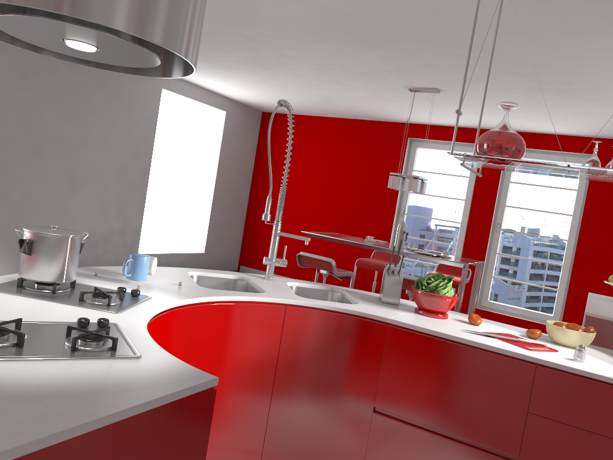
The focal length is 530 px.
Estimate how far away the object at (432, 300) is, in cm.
255.1
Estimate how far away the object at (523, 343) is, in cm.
224.1
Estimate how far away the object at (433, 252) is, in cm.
546.5
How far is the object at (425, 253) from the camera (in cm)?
498.1
